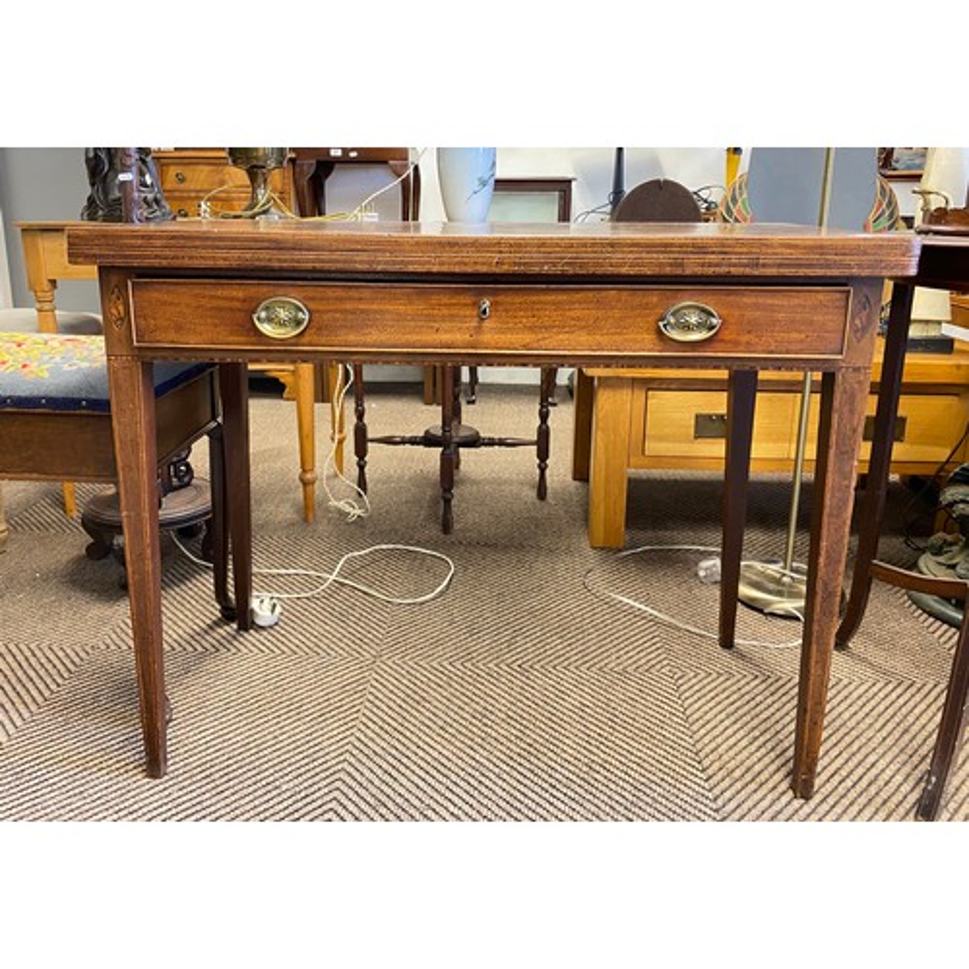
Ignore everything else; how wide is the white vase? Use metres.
0.08

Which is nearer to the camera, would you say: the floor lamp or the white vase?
white vase

